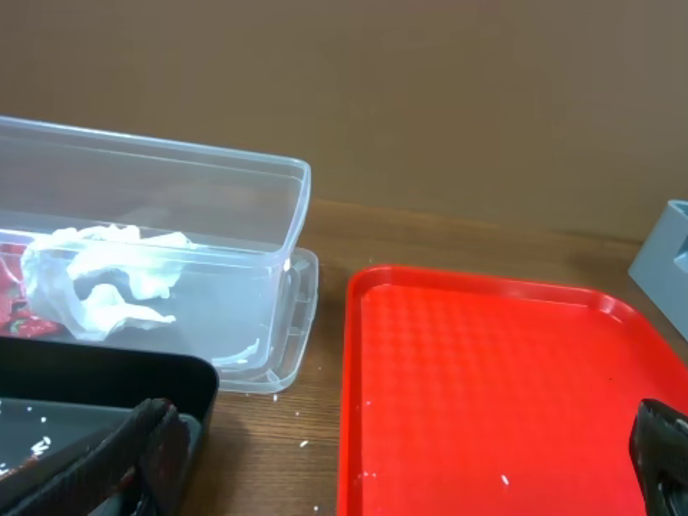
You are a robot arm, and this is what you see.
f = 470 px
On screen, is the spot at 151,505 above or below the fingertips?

below

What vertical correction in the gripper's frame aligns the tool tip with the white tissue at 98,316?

down by 3.7 in

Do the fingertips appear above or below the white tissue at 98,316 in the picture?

below

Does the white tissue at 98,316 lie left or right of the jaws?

left

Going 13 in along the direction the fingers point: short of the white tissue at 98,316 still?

no

